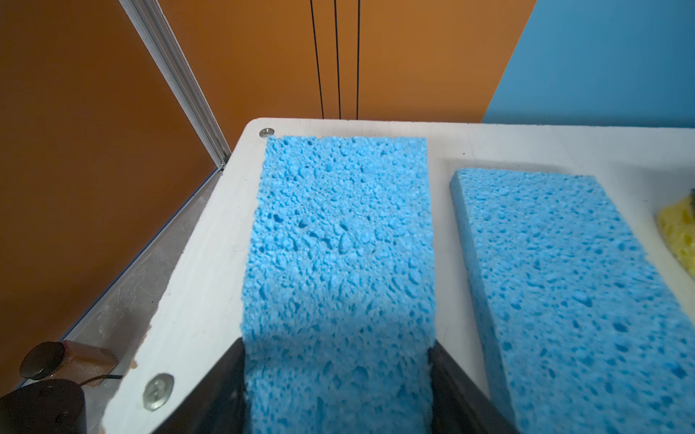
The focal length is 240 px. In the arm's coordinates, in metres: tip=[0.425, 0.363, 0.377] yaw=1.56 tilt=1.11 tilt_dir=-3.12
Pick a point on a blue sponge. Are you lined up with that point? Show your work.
Blue sponge: at (587, 336)
Where the gripper would land if it went straight down: (336, 349)
Error right in the image ≈ 0.096 m
Error up in the image ≈ 0.002 m
Image right, in the arm's axes = (cos(yaw), sin(yaw)) = (cos(1.56), sin(1.56)) = (0.011, 1.000)
Image up, in the arm's axes = (-sin(yaw), cos(yaw)) = (-1.000, 0.011)
Move = error right * image right + error up * image up = 0.096 * (0.011, 1.000) + 0.002 * (-1.000, 0.011) = (-0.001, 0.096) m
Target = tip + move = (0.425, 0.363) + (-0.001, 0.096) = (0.424, 0.459) m
Distance to move = sqrt((-0.001)^2 + 0.096^2) = 0.096 m
Lined up (within 0.02 m)? 0.096 >= 0.02, so no
